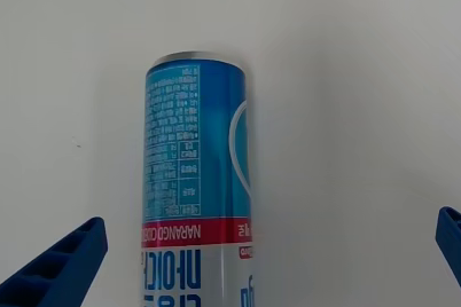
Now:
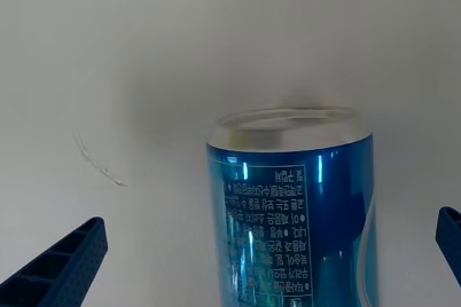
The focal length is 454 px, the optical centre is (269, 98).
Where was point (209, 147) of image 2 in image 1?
[146, 73]
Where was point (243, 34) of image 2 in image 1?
[177, 45]
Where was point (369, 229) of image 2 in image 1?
[239, 120]
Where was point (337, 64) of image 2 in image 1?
[232, 58]
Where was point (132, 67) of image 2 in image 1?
[103, 67]
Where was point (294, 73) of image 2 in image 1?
hidden
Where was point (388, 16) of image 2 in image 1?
[261, 31]
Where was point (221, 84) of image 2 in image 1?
hidden
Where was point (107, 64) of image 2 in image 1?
[86, 67]
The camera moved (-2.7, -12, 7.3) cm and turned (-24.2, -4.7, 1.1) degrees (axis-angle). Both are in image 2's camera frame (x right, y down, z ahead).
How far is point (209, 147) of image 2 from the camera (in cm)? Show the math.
Same point in image 1: (146, 73)
Lens distortion: small
With the camera's turn undone = (146, 73) rotated by (24.2, 4.7, -1.1) degrees = (171, -132)
Shift in y = -132 − 147 = -279 px
Pixels from centre = -132 − 98 = -230 px
Depth = (focal length × move down − pixels from centre × move ahead) ÷ shift = (454 × (-12) − (-230) × 7.3) ÷ (-279) = (-5448 − (-1679)) ÷ (-279) = -3769 ÷ (-279) = 13.5 cm
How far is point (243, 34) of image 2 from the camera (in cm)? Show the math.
Same point in image 1: (177, 45)
Lens distortion: small
With the camera's turn undone = (177, 45) rotated by (24.2, 4.7, -1.1) degrees = (201, -169)
Shift in y = -169 − 34 = -203 px
Pixels from centre = -169 − 98 = -267 px
Depth = (focal length × move down − pixels from centre × move ahead) ÷ shift = (454 × (-12) − (-267) × 7.3) ÷ (-203) = (-5448 − (-1949.1)) ÷ (-203) = -3498.9 ÷ (-203) = 17.2 cm
